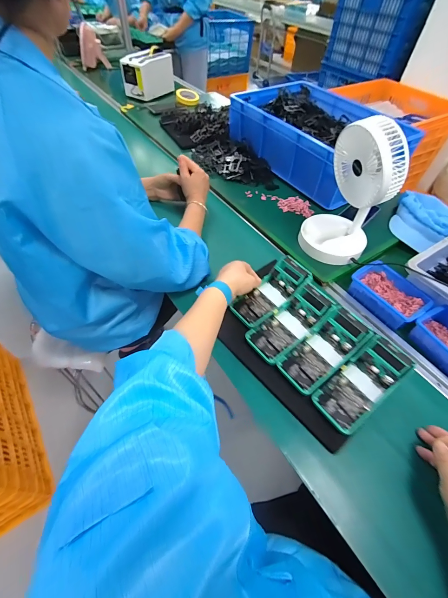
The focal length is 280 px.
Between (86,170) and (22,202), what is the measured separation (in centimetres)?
10.1

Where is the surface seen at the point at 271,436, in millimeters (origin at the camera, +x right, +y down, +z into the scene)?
(76, 221, 446)

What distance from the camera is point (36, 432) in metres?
1.06

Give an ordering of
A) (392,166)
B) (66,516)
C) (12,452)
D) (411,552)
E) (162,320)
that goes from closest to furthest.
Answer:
(66,516), (411,552), (392,166), (162,320), (12,452)

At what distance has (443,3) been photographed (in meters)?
1.30

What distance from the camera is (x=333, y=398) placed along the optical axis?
461mm

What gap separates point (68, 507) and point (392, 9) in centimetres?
198.8

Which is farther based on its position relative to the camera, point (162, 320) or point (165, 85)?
point (165, 85)

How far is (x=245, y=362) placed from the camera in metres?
0.52

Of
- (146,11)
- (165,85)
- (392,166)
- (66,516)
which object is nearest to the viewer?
(66,516)

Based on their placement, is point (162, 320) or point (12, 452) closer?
point (162, 320)

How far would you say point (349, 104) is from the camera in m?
0.91

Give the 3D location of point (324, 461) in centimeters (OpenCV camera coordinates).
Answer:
(15.2, 24.7, 42.0)

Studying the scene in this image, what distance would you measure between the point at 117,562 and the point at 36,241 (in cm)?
44.8

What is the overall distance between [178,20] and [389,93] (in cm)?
137.7

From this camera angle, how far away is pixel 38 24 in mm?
382

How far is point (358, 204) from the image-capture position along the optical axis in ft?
1.94

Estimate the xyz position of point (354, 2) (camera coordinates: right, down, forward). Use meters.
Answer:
(0.637, -1.447, 1.355)

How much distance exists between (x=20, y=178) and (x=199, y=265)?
31.8cm

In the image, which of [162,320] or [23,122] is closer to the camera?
[23,122]

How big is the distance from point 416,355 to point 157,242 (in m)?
0.54

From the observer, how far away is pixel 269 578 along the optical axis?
0.22 m

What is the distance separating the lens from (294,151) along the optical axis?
0.79 metres
